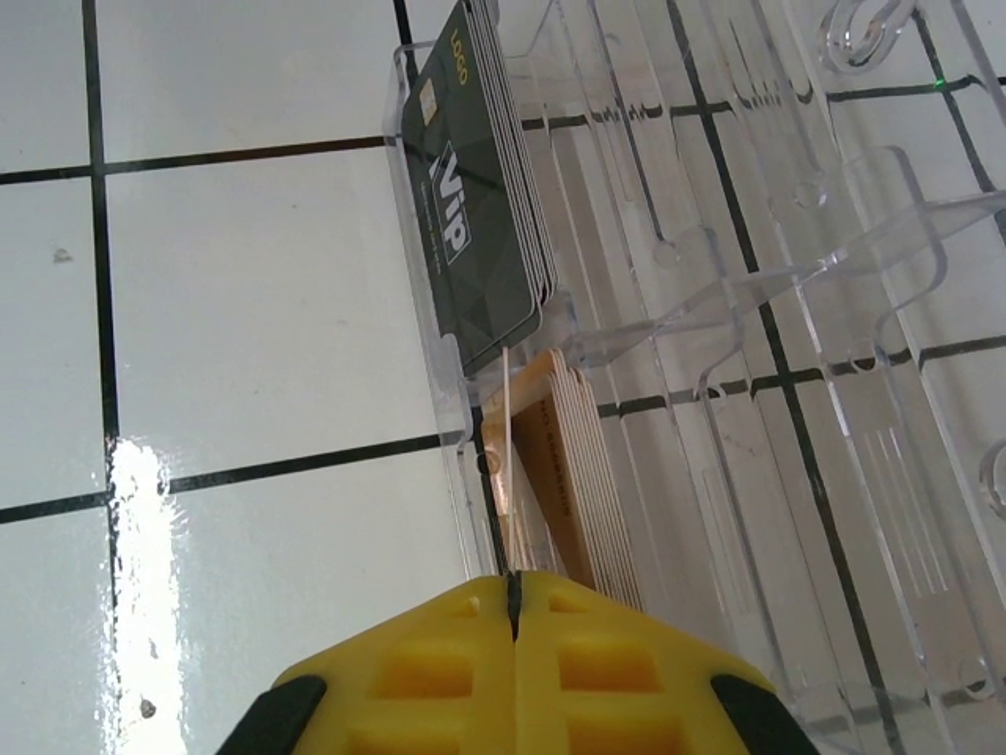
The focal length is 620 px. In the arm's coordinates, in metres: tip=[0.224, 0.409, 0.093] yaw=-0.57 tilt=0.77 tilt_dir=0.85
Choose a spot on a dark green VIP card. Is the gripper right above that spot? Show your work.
Dark green VIP card: at (483, 287)
Where the gripper would land: (472, 596)
Error right in the image: about -0.001 m
Error up in the image: about 0.073 m
Image right, in the arm's axes = (cos(yaw), sin(yaw)) = (cos(-0.57), sin(-0.57)) = (0.842, -0.540)
Image up, in the arm's axes = (-sin(yaw), cos(yaw)) = (0.540, 0.842)
Move = error right * image right + error up * image up = -0.001 * (0.842, -0.540) + 0.073 * (0.540, 0.842) = (0.039, 0.062) m
Goal = tip + move = (0.224, 0.409) + (0.039, 0.062) = (0.263, 0.471) m
Length of the move = sqrt(0.039^2 + 0.062^2) = 0.073 m
Lined up (within 0.02 m)? 0.073 >= 0.02, so no
